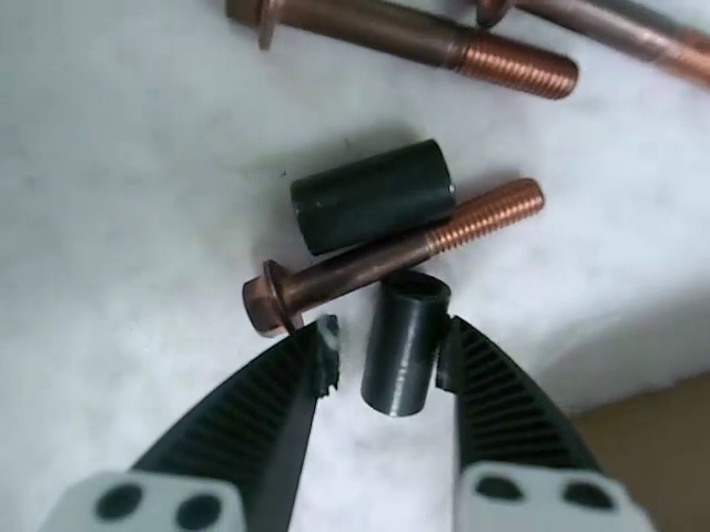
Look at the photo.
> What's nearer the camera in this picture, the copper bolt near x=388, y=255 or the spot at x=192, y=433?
spot at x=192, y=433
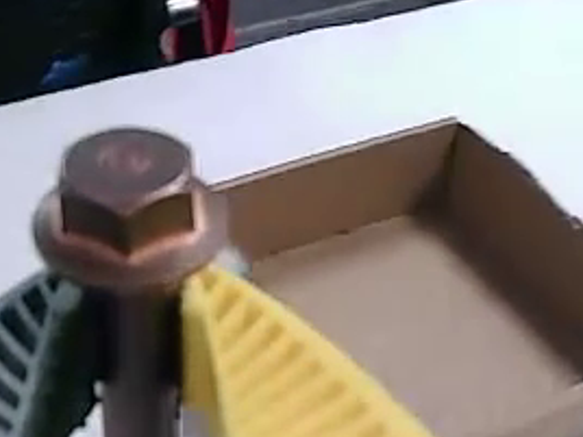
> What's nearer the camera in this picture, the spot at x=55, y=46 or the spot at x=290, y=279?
spot at x=290, y=279
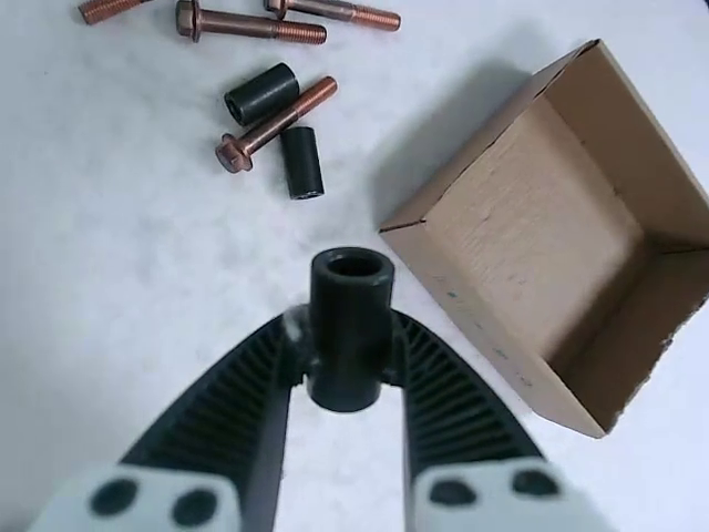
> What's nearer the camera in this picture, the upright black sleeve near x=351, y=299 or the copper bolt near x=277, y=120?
upright black sleeve
